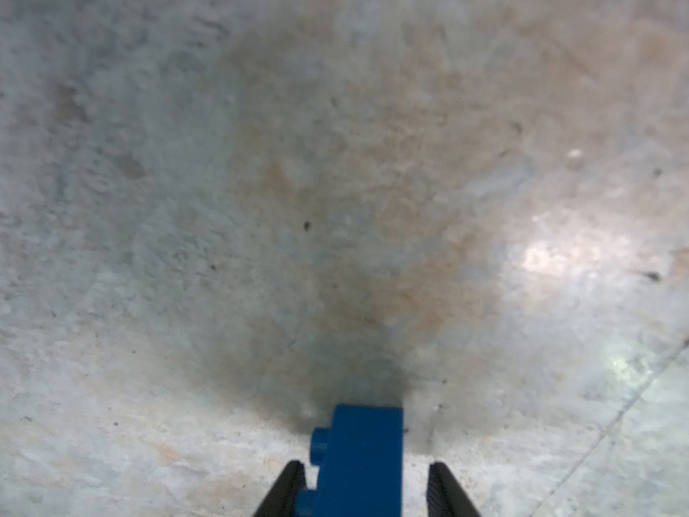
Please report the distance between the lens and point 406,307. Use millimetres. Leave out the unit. 76
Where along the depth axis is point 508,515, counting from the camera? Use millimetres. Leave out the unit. 107
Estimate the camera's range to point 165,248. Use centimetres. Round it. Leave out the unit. 8
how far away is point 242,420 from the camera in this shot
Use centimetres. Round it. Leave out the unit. 10
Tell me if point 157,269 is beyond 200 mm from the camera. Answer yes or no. No.
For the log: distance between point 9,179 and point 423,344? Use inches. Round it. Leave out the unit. 4
